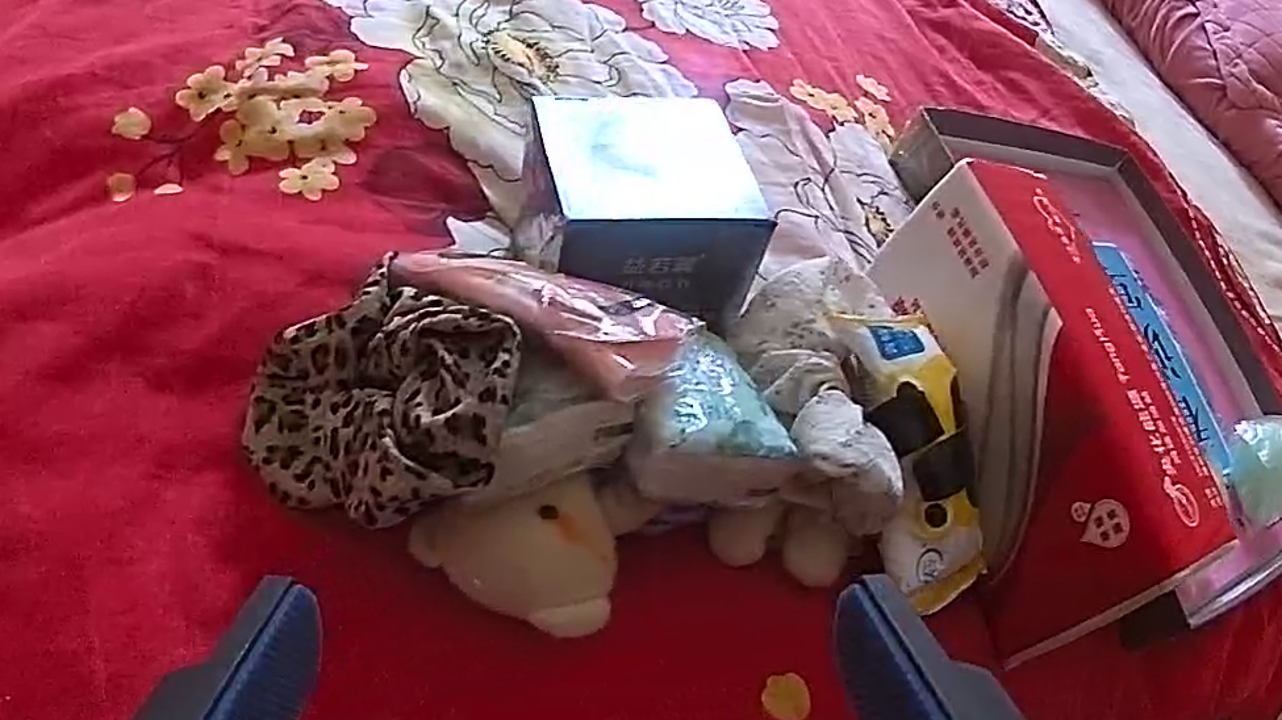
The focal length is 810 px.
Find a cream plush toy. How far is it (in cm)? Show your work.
Pixel: (518, 551)
Opposite edges: (447, 581), (615, 549)
Size in the image = √((615 - 447)² + (581 - 549)²) = 171 px
True size ≈ 4.9 cm
Distance = focal length · true size / size in the image = 810 · 4.9 / 171 = 23.2 cm
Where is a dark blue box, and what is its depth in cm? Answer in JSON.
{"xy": [652, 208], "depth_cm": 25.7}
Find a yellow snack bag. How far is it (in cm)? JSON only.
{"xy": [922, 477], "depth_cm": 24.6}
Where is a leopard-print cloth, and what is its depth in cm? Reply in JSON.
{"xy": [380, 404], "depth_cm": 21.0}
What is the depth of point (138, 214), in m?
0.272
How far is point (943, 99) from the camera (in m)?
0.474
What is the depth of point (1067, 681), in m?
0.267
